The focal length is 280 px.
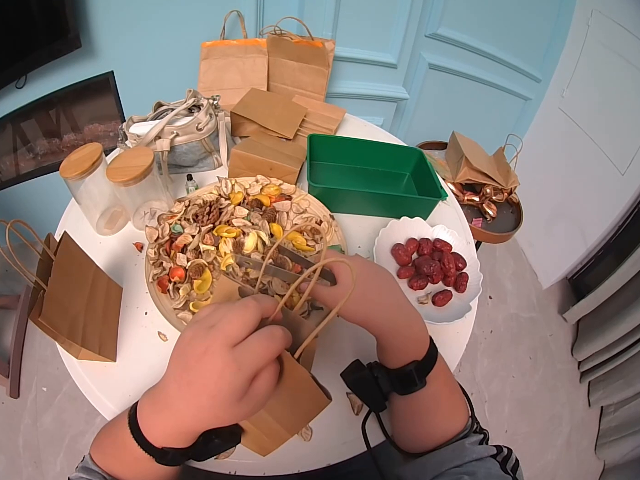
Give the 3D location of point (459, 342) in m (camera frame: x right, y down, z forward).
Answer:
(0.222, 0.160, 0.384)

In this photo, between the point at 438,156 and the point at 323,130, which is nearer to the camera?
the point at 323,130

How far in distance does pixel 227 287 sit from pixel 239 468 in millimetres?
231

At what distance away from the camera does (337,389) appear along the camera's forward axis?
12.77 inches

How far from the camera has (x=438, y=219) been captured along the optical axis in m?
0.547

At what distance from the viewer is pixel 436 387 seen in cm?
25.6

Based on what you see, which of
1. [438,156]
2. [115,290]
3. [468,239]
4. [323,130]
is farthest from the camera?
[438,156]

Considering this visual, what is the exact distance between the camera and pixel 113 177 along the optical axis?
33.0 cm

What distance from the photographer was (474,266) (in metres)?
0.424

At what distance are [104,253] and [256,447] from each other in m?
0.398

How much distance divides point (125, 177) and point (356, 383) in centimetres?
41.6

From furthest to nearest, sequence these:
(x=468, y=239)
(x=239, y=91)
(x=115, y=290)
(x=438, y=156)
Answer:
(x=438, y=156) → (x=239, y=91) → (x=468, y=239) → (x=115, y=290)

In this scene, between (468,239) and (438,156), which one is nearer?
(468,239)

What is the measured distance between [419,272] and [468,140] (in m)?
0.665

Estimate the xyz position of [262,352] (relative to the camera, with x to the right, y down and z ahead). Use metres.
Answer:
(-0.038, 0.075, 0.174)

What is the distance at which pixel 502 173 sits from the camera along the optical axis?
0.775 meters

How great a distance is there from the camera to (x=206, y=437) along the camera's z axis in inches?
7.84

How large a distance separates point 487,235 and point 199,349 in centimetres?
82.1

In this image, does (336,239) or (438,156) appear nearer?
(336,239)

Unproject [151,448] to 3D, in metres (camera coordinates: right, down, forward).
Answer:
(-0.141, 0.184, 0.160)

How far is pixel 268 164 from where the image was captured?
1.486 ft

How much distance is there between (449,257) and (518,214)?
2.276 ft

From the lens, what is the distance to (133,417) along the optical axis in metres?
0.171
